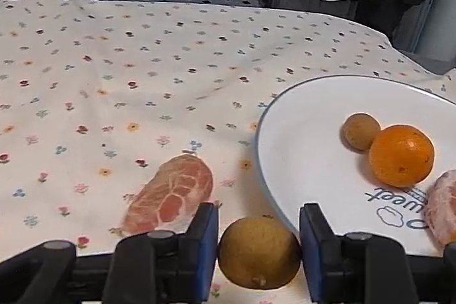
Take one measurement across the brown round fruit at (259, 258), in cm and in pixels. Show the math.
Real size: about 2.2 cm
Edge pixels: (259, 217), (259, 290)
Size in pixels = 290 - 217 = 73 px
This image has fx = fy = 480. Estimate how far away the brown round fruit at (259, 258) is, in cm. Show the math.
Depth = focal length * real size / size in pixels = 480 * 2.2 / 73 = 14.5 cm
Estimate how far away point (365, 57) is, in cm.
48.3
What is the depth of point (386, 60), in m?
0.486
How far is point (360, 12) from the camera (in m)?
1.234
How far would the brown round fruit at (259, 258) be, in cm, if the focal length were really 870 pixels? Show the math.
Depth = focal length * real size / size in pixels = 870 * 2.2 / 73 = 26.2 cm
